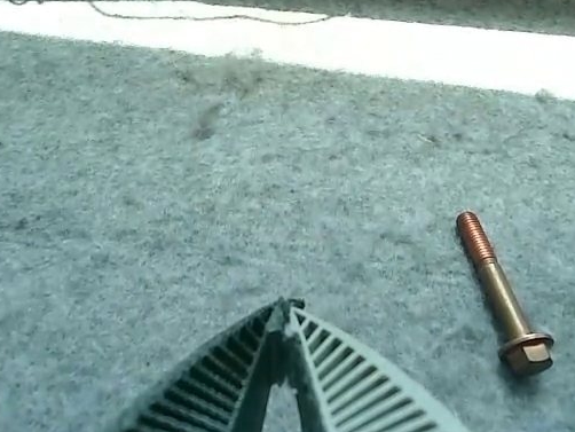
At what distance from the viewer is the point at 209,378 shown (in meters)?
0.099

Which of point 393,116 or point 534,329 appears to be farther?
point 393,116

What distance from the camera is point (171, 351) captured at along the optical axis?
202mm

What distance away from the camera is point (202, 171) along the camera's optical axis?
257 millimetres

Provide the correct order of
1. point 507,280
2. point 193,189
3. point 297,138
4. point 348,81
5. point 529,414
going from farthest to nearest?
point 348,81, point 297,138, point 193,189, point 507,280, point 529,414

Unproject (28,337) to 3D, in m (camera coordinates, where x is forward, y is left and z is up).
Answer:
(0.206, 0.101, -0.047)

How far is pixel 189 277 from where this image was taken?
0.221 metres

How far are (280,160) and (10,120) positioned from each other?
0.467 feet

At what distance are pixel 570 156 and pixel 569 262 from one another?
0.225 ft

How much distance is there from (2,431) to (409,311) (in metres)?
0.157

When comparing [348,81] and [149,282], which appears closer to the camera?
[149,282]

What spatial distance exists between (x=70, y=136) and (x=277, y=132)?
10.5 cm

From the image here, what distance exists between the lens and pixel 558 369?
195 mm

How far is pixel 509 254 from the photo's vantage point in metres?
0.227

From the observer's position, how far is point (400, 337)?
0.667 feet

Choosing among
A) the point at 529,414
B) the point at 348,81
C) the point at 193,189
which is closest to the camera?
the point at 529,414

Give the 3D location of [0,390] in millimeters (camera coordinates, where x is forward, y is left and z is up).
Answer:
(194, 105, -64)

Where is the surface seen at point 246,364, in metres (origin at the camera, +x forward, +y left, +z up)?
(0.105, 0.008, -0.030)

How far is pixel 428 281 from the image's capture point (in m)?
0.219

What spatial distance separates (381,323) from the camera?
20.7cm

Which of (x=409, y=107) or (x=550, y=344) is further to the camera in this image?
(x=409, y=107)

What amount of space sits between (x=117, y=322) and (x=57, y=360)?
0.025m

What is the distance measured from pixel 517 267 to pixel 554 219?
0.121 feet
